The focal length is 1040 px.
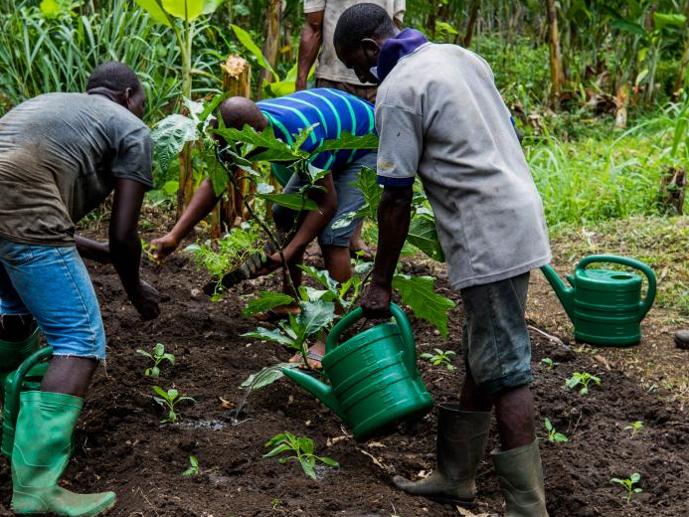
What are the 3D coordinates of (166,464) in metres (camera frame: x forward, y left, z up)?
(3.87, 0.67, -0.77)

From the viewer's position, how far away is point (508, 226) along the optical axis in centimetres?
329

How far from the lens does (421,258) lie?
659 cm

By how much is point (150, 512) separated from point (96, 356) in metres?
0.58

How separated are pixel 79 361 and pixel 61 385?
11 centimetres

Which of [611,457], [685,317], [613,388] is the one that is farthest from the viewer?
[685,317]

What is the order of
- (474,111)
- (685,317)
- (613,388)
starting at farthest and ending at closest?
(685,317)
(613,388)
(474,111)

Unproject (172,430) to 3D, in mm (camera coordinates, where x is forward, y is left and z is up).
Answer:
(4239, 704, -706)

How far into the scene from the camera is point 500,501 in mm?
3768

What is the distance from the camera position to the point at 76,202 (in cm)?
379

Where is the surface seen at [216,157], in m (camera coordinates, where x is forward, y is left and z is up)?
(4.28, 0.53, 0.41)

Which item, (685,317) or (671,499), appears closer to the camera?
(671,499)

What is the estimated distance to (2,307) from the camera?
4031mm

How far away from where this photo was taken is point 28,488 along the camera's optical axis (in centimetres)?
350

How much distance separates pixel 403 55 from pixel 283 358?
6.89 ft

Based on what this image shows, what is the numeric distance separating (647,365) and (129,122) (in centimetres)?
277

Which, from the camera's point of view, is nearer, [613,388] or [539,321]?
[613,388]

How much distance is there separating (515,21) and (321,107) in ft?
34.0

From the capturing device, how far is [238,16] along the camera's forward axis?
32.9 ft

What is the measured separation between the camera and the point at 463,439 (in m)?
3.62

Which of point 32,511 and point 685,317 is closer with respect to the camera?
point 32,511

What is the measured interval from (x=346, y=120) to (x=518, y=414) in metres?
1.81

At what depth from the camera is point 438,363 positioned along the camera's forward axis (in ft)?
15.9
